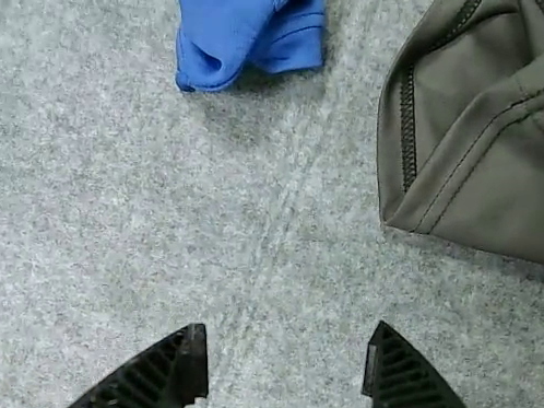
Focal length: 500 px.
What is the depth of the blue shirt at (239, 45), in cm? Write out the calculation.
Actual size ≈ 6.9 cm
Endpoints: (176, 45), (321, 45)
Apparent size = 321 - 176 = 145 px
Depth = focal length · actual size / apparent size = 500 · 6.9 / 145 = 23.8 cm
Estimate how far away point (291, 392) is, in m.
0.256
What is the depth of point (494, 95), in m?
0.214
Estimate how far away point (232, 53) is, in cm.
22.5
